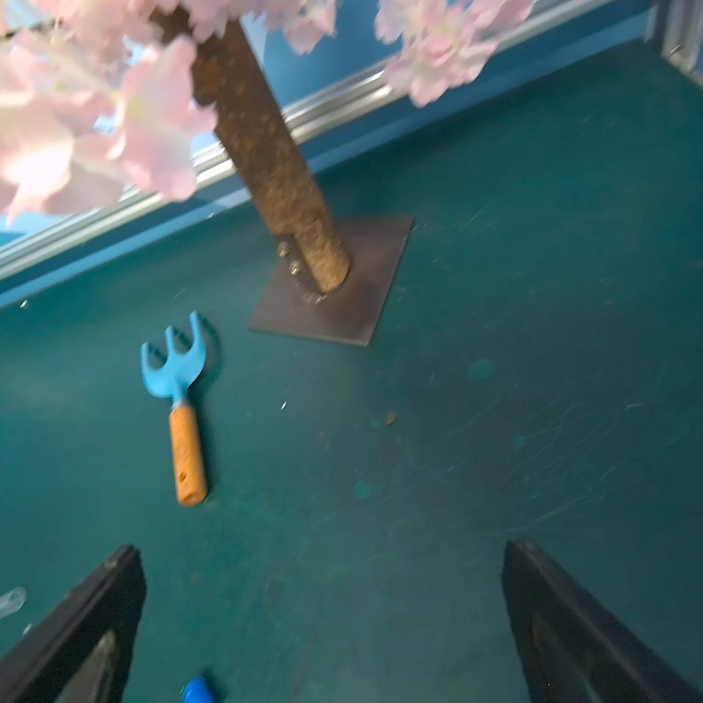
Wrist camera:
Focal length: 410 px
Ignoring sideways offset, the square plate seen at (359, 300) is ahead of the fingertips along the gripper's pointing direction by 29 centimeters.
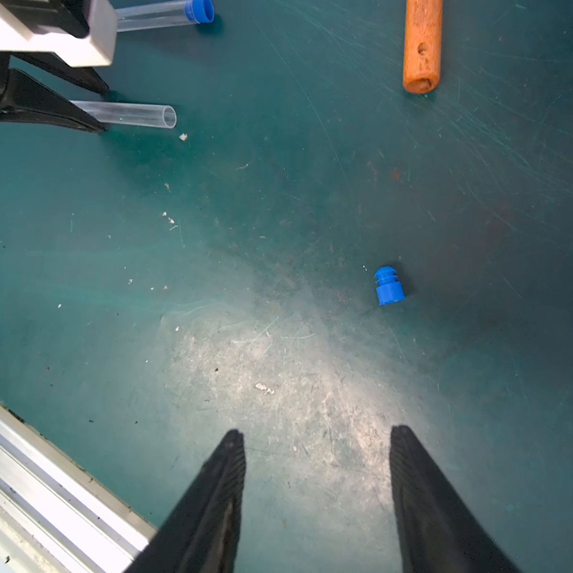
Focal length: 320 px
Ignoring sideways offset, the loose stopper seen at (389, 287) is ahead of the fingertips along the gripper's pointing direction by 11 centimeters.
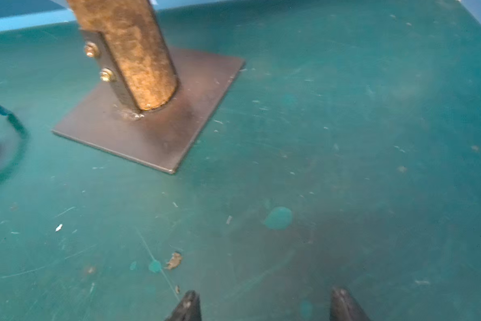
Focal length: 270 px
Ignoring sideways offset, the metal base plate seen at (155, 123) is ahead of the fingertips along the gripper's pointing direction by 17 centimeters.
